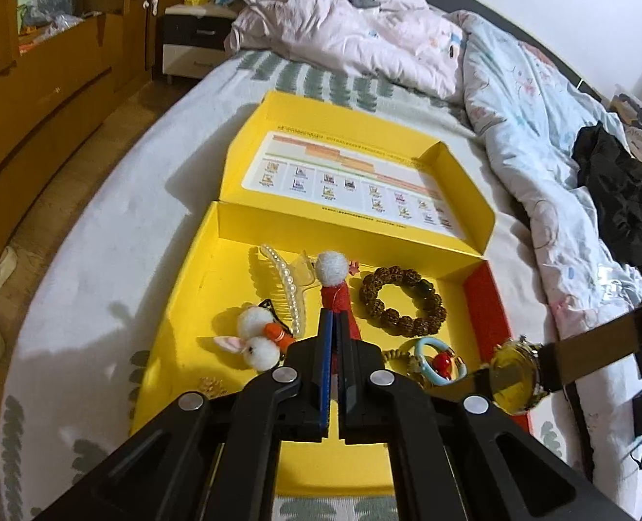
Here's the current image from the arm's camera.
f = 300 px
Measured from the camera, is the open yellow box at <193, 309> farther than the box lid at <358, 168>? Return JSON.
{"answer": false}
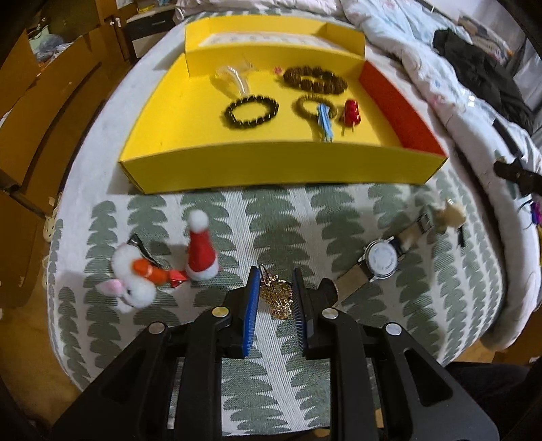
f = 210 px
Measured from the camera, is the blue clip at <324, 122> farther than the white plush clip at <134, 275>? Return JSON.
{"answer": true}
